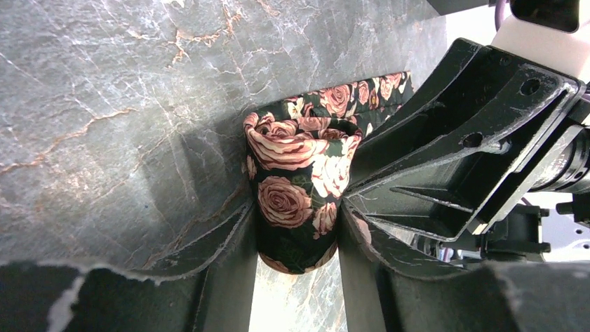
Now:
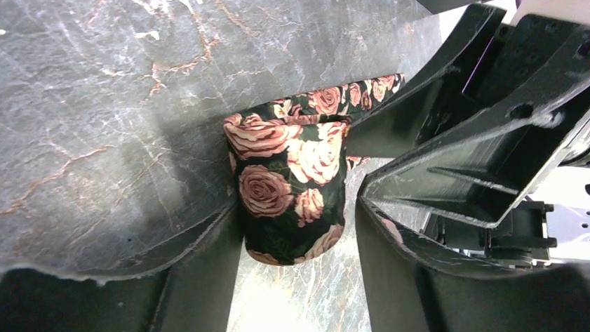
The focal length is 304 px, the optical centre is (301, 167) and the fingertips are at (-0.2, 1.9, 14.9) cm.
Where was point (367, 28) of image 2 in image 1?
[379, 21]
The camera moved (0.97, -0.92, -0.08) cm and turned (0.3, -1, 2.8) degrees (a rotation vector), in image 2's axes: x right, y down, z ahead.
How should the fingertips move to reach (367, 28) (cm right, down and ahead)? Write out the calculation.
Match in image 1: (379, 21)
Lens distortion: small
Corrected for the turn = (379, 21) rotated by (-0.3, 1, -2.8) degrees = (377, 19)
Disparity in x = 377 - 367 = 10 px
Pixels from centre = 377 - 301 = 76 px
Depth = (focal length * move right - pixels from centre * move ahead) / disparity = (304 * 0.97 - 76 * (-0.08)) / 10 = (294.88 - (-6.08)) / 10 = 300.96 / 10 = 30.1 cm
Right of the camera = (x - centre x) * depth / focal length = (367 - 301) * 30.1 / 304 = 6.5 cm
Down from the camera = (y - centre y) * depth / focal length = (28 - 167) * 30.1 / 304 = -13.8 cm
From the fingertips = (right, down, depth) - fingertips = (6.5, -13.8, 30.1) - (-0.2, 1.9, 14.9) = (6.7, -15.7, 15.2) cm
Between the fingers? no
